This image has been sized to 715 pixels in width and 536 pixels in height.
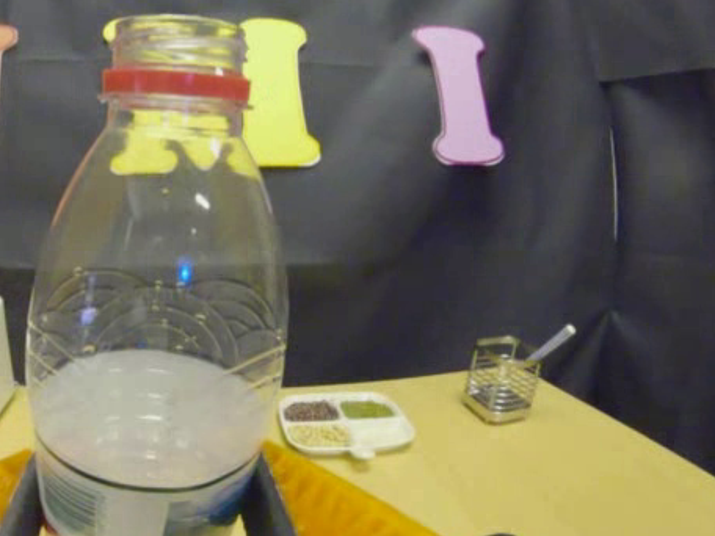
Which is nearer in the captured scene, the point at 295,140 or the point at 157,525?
the point at 157,525

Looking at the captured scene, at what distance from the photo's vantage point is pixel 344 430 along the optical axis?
0.575m

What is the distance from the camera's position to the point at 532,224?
104.1 cm

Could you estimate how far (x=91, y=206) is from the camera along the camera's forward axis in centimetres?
8.4

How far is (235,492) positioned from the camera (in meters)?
0.109

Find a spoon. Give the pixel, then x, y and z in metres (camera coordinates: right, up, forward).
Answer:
(554, 344), at (0.263, -0.106, 0.623)

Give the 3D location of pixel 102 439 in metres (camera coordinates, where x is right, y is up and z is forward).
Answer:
(-0.046, -0.039, 0.086)

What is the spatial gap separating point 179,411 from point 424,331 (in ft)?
2.873

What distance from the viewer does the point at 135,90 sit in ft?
0.271

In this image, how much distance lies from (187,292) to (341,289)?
2.537ft

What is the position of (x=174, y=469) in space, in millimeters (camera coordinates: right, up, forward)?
(-33, -47, 92)

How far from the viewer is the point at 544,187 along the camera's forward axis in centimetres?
105.0

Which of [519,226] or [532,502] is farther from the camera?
[519,226]

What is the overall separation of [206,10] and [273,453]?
0.888 m

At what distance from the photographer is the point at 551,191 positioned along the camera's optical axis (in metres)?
1.057

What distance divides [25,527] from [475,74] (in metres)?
1.070

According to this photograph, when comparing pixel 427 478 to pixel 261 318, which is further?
pixel 427 478

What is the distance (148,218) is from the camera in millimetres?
85

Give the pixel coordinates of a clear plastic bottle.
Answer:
[154,333]
